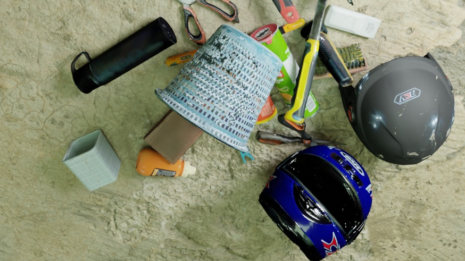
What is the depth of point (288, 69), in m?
1.082
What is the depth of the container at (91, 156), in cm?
119.2
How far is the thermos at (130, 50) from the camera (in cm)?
108.7
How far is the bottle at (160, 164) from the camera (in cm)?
122.4
